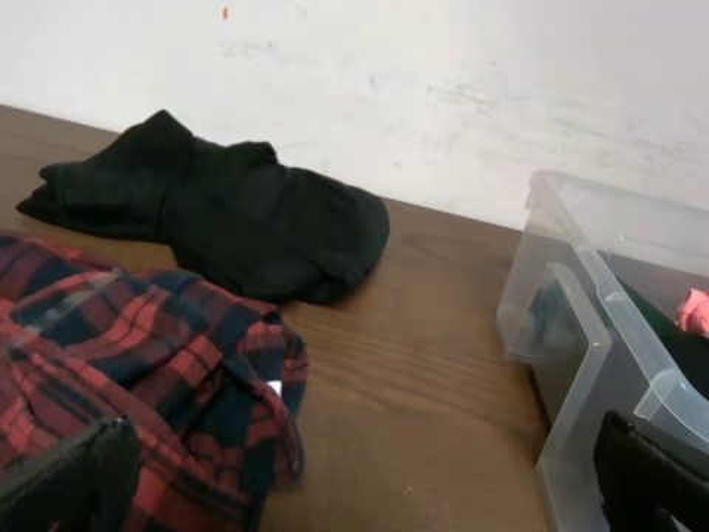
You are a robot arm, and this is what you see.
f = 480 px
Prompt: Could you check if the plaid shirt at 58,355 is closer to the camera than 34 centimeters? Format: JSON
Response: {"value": true}

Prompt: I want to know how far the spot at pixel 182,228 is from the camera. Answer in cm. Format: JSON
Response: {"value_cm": 39.1}

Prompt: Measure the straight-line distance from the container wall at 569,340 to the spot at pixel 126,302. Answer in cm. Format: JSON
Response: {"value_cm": 26.6}

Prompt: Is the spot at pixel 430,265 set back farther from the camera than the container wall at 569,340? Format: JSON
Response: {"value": true}

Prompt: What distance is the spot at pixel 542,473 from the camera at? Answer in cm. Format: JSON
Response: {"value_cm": 29.7}

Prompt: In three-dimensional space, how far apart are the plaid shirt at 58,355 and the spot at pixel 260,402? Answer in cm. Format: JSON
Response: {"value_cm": 9.8}

